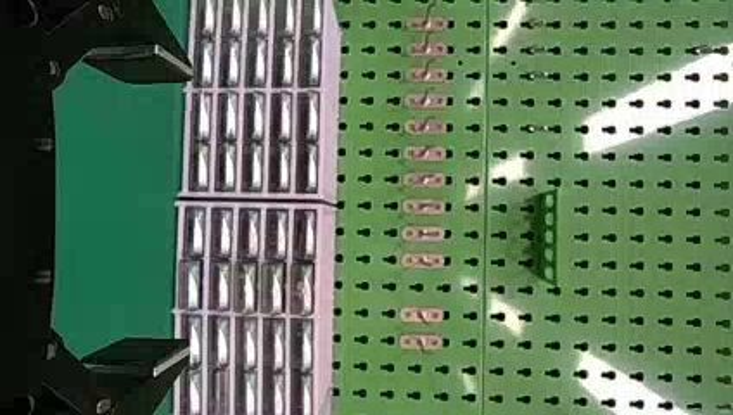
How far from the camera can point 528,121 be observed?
0.692 meters

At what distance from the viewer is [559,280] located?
2.014ft

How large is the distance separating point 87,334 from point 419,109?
59.7 cm

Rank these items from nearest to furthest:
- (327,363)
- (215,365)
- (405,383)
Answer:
(215,365), (327,363), (405,383)

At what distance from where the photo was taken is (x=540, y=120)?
2.268ft

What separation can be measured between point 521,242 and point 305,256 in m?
0.398

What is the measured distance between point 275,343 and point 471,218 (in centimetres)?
39.9

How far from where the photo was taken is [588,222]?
67.9cm

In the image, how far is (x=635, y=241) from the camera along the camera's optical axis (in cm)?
68.2

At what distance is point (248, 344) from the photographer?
0.544 m

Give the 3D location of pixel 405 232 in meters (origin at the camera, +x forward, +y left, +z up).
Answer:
(0.695, -0.069, -0.040)

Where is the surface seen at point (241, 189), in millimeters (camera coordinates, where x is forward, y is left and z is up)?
(564, 192, 33)

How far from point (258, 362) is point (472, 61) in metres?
0.638

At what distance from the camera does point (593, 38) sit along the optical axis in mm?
692

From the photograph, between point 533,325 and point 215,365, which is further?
point 533,325

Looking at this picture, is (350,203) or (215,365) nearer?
(215,365)

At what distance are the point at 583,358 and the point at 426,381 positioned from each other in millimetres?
287

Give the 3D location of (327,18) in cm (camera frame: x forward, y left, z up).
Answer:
(58.3, 6.4, 30.3)

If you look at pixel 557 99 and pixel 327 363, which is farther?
pixel 557 99

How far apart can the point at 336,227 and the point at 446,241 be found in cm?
20.7

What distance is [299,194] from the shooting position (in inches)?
21.92

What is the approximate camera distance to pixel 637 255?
67.2 centimetres

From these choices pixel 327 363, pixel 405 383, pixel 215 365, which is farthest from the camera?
pixel 405 383
